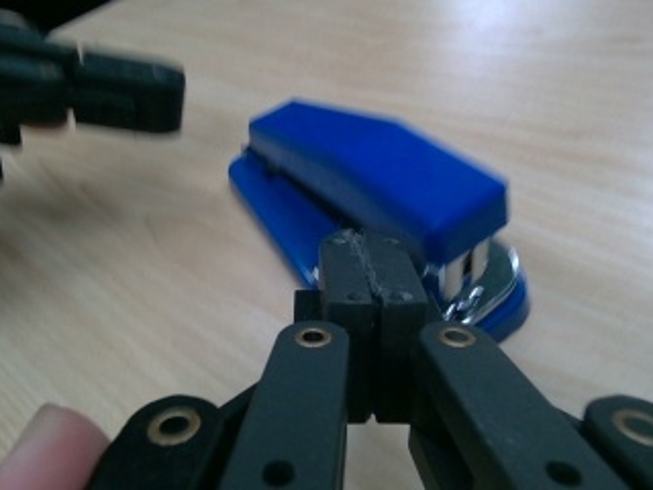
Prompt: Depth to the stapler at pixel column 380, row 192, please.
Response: around 94 millimeters

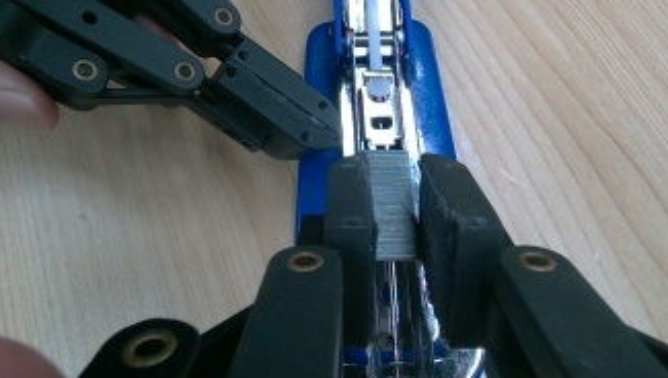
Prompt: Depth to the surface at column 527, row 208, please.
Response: around 154 millimeters

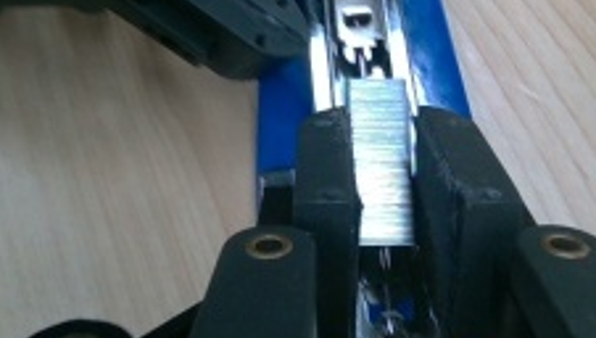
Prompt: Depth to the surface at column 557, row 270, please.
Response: around 64 millimeters

